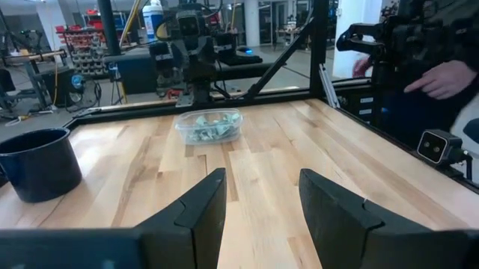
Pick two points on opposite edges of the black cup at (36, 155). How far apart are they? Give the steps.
Physical size ≈ 11.8 cm
Opposite edges: (30, 131), (49, 199)
Apparent size = √((49 - 30)² + (199 - 131)²) = 71 px
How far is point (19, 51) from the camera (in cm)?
360.1
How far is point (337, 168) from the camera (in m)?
0.404
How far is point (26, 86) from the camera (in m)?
3.753
